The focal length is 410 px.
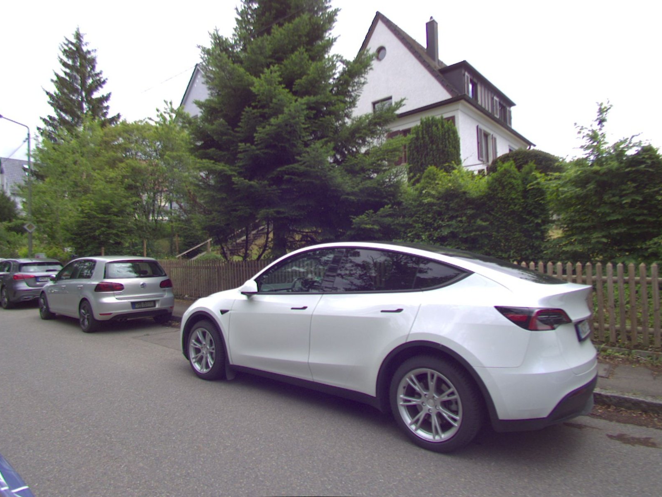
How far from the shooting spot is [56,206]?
20323 millimetres

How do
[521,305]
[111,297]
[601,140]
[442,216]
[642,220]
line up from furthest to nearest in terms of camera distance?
[442,216]
[111,297]
[642,220]
[601,140]
[521,305]

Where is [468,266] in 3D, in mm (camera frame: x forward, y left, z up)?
(3351, -1101, -142)

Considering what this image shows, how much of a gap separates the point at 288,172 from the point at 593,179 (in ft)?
18.0

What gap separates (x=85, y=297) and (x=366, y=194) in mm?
6020

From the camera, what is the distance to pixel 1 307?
1142cm

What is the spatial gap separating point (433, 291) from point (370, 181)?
6267mm

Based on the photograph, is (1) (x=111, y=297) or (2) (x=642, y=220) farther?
(1) (x=111, y=297)

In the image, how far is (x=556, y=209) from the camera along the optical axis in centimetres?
764

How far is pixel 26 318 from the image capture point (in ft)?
32.8

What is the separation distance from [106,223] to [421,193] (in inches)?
526

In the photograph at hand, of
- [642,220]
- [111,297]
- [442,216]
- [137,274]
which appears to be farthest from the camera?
[137,274]

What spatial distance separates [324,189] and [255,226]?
12.3ft

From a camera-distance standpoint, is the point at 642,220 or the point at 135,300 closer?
the point at 642,220

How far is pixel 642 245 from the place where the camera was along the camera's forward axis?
6.96 metres

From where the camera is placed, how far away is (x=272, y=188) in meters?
8.98

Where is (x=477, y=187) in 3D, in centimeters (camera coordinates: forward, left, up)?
(814, -284, 115)

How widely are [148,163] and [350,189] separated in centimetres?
1585

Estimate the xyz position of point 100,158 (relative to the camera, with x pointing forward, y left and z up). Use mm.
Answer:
(21192, 12123, 4571)

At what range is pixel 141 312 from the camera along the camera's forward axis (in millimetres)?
8064

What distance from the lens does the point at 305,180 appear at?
844 centimetres

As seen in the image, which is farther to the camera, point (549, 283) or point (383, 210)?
point (383, 210)

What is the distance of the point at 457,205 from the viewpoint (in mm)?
8338
